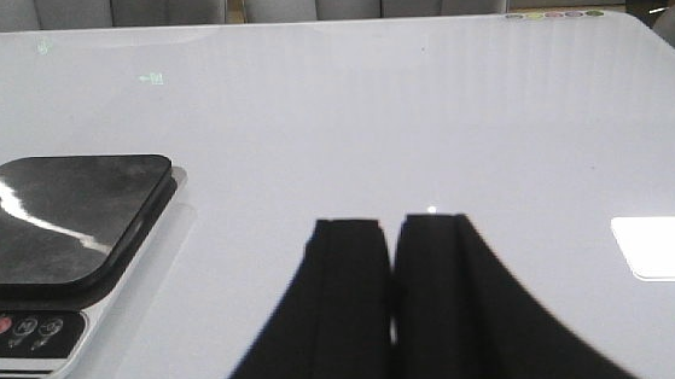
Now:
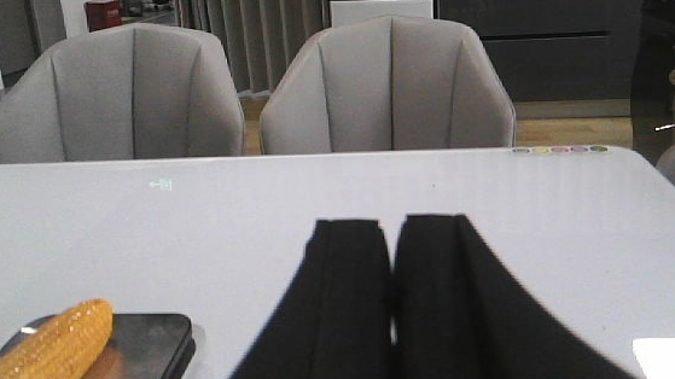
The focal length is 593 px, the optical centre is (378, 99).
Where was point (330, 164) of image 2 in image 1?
[316, 33]
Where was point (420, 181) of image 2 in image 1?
[409, 45]
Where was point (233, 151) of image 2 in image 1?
[216, 22]
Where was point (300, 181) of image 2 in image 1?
[284, 46]
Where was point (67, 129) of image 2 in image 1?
[40, 2]
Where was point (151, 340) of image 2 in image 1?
[129, 178]
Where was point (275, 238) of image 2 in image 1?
[259, 96]
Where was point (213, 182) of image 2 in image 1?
[194, 48]
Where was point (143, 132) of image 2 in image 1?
[121, 4]
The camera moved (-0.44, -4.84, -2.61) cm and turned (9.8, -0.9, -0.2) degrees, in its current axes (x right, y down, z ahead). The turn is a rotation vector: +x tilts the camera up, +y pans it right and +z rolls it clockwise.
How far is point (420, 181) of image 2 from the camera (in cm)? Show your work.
Match in image 1: (409, 45)
Lens distortion: small
Without the rotation = (409, 45) rotated by (-9.8, 0.9, 0.2) degrees = (418, 147)
Parallax in y = 147 - 181 = -34 px
Pixels from centre = 147 - 99 = 48 px
Depth = (focal length × move down - pixels from centre × move ahead) / parallax = (593 × (-4.84) - 48 × (-2.61)) / (-34) = (-2870.12 - (-125.28)) / (-34) = -2744.84 / (-34) = 80.7 cm
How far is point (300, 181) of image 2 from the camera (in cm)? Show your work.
Match in image 1: (284, 46)
Lens distortion: small
Without the rotation = (284, 46) rotated by (-9.8, 0.9, 0.2) degrees = (294, 147)
Parallax in y = 147 - 181 = -34 px
Pixels from centre = 147 - 99 = 48 px
Depth = (focal length × move down - pixels from centre × move ahead) / parallax = (593 × (-4.84) - 48 × (-2.61)) / (-34) = (-2870.12 - (-125.28)) / (-34) = -2744.84 / (-34) = 80.7 cm
